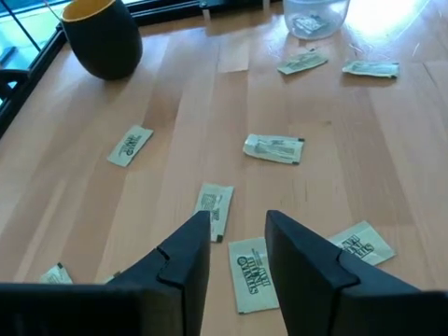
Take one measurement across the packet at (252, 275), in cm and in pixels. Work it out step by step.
Physical size ≈ 6.0 cm
Endpoints: (246, 239), (258, 311)
Size in the image = √((258 - 246)² + (311 - 239)²) = 73 px
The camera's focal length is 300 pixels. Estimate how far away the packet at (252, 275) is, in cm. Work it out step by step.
Depth = focal length · physical size / size in the image = 300 · 6.0 / 73 = 24.7 cm
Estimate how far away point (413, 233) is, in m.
0.245
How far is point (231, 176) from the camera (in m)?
0.321
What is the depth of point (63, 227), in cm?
33.2
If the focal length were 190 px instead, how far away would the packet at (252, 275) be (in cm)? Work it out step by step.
Depth = focal length · physical size / size in the image = 190 · 6.0 / 73 = 15.6 cm
